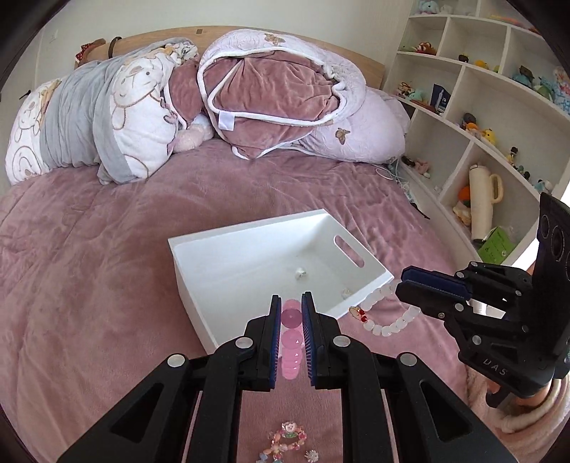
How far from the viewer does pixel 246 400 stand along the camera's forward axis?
0.732 feet

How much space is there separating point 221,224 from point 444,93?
1.081 metres

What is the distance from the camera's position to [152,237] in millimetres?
323

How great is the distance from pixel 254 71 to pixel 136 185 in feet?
1.528

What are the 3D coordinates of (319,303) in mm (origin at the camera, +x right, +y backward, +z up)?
(56, -372, -102)

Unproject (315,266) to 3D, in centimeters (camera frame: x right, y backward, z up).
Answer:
(5.6, -43.4, -4.2)

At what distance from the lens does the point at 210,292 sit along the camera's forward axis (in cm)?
32.2

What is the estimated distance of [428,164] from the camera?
83.5 cm

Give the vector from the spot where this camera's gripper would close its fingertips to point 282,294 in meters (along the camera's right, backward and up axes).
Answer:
(-0.008, -0.233, -0.048)

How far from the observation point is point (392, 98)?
74.7cm

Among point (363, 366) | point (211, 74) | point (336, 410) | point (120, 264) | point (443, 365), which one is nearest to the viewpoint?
point (363, 366)

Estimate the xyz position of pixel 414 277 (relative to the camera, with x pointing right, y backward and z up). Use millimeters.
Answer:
(94, -141, -23)

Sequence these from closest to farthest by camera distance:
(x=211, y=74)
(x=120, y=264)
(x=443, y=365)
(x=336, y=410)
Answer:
(x=336, y=410) < (x=120, y=264) < (x=443, y=365) < (x=211, y=74)

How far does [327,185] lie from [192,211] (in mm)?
415

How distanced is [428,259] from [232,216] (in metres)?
0.515

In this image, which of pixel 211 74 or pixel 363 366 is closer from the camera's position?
pixel 363 366

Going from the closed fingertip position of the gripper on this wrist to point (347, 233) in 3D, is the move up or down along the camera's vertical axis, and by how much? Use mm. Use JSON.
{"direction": "up", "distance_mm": 56}

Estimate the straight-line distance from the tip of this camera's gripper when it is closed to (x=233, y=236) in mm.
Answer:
187

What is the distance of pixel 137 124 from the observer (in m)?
0.363

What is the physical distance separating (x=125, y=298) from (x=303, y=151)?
0.783 metres

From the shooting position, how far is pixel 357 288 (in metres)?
0.391

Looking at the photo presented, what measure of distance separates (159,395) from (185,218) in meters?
0.374

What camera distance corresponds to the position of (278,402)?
0.234 meters

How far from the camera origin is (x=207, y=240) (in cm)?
27.1

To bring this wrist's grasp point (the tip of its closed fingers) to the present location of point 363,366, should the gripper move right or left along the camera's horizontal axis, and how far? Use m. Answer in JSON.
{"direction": "right", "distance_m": 0.026}

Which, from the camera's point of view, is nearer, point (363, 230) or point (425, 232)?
point (363, 230)

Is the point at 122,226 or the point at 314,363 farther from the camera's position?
the point at 122,226
